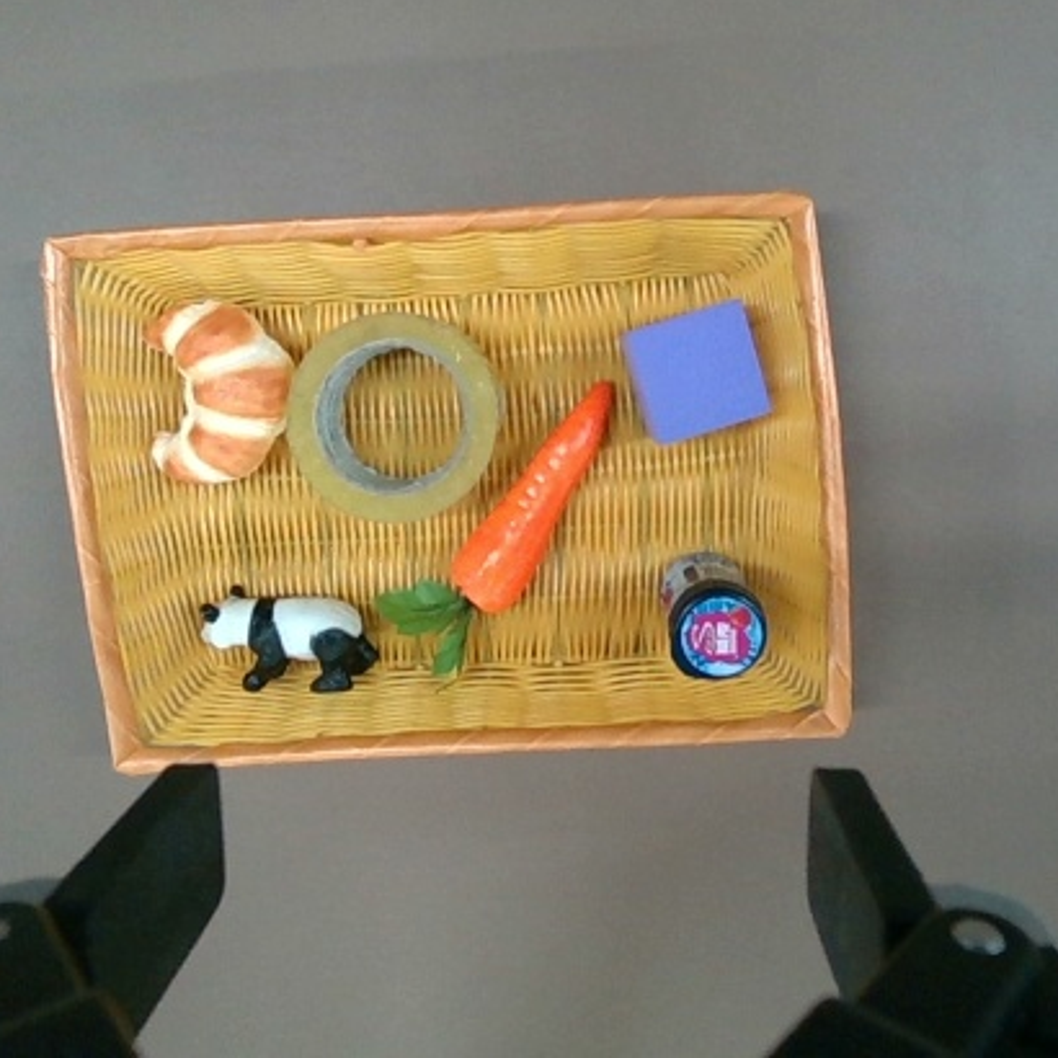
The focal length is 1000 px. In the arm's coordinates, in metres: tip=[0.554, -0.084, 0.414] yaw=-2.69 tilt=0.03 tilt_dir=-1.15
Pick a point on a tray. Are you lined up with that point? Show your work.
Tray: at (445, 223)
Where the gripper would land: (560, 522)
Error right in the picture ~ -0.054 m
Error up in the picture ~ 0.159 m
Picture right, in the arm's axes = (cos(yaw), sin(yaw)) = (cos(-2.69), sin(-2.69)) = (-0.900, -0.436)
Picture up, in the arm's axes = (-sin(yaw), cos(yaw)) = (0.436, -0.900)
Move = error right * picture right + error up * picture up = -0.054 * (-0.900, -0.436) + 0.159 * (0.436, -0.900) = (0.118, -0.120) m
New position = tip + move = (0.554, -0.084) + (0.118, -0.120) = (0.672, -0.204) m
Distance to move = sqrt(0.118**2 + (-0.120)**2) = 0.168 m
Lined up (within 0.02 m)? 0.168 >= 0.02, so no
